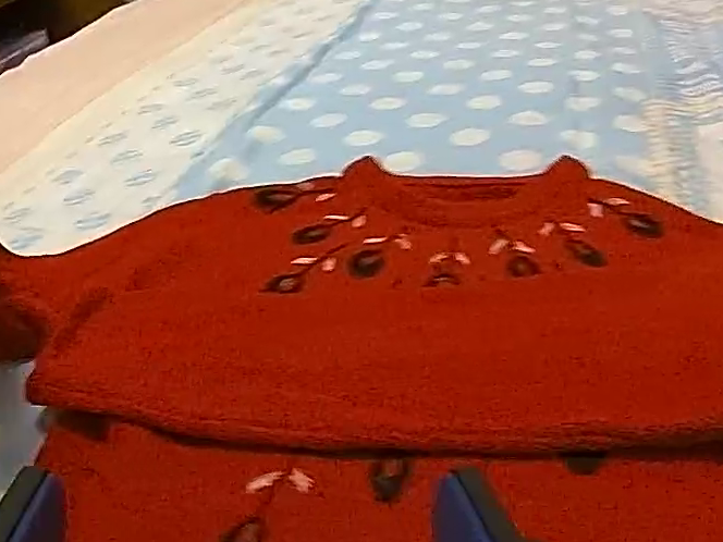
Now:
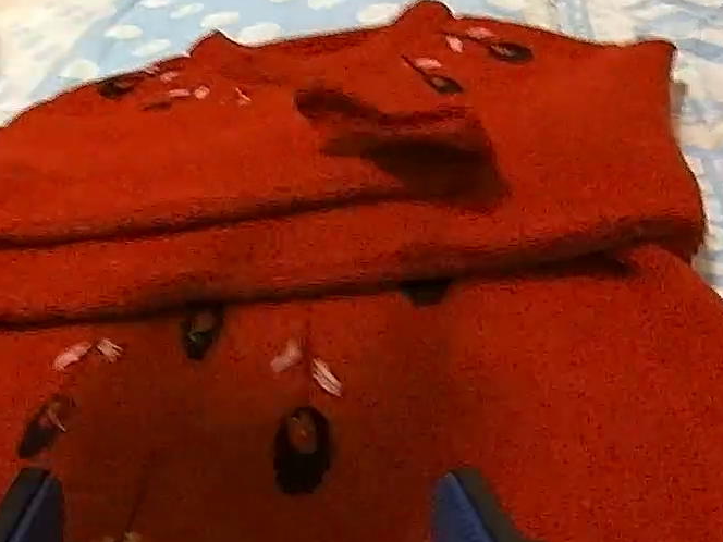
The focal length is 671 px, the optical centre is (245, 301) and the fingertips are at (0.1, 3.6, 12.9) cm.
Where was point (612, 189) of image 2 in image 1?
out of view
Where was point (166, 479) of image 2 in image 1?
out of view
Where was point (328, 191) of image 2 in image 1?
[490, 349]
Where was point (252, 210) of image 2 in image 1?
[428, 364]
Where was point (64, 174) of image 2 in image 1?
[228, 289]
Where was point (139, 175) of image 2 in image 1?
[315, 308]
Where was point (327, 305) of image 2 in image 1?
[497, 465]
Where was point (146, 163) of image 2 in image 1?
[319, 295]
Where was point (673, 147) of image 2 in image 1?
out of view
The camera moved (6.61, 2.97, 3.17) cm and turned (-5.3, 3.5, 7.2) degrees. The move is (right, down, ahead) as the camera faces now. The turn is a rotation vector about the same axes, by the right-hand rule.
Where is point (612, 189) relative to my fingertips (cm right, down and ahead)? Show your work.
Same point in image 1: out of view, so can't triangulate
Depth: about 21.7 cm
Right of the camera: about 13.5 cm
Down from the camera: about -4.1 cm
From the fingertips = (right, down, depth) - fingertips = (13.5, -4.1, 21.7) - (0.1, 3.6, 12.9) = (13.4, -7.7, 8.8) cm
Would the fingertips close on that exact spot? no
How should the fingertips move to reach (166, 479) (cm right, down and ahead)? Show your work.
Same point in image 1: out of view, so can't triangulate
Depth: about 20.3 cm
Right of the camera: about -2.5 cm
Down from the camera: about 5.5 cm
From the fingertips = (right, down, depth) - fingertips = (-2.5, 5.5, 20.3) - (0.1, 3.6, 12.9) = (-2.6, 1.9, 7.4) cm
Would the fingertips close on that exact spot? no
